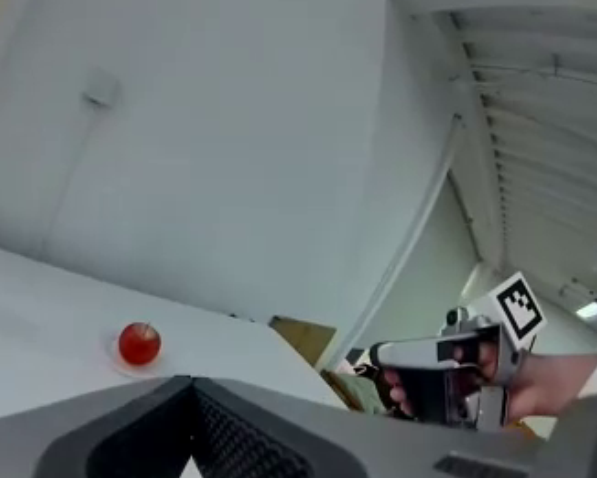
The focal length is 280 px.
The point at x=21, y=310 is at a depth of 31.8 cm.
Behind the point at x=147, y=48, at a greater camera distance, sits the point at x=315, y=246, by 75.1 cm.
Depth-wise, of the point at x=367, y=57 and the point at x=33, y=458, the nearer is the point at x=33, y=458.
The estimated depth of the point at x=158, y=11 from the camera is 57.8 cm.
The z-distance from the camera to the point at x=352, y=22 is 109.4 cm.
Taking depth into account, the point at x=158, y=11 and the point at x=21, y=310 are 83.6 cm apart.
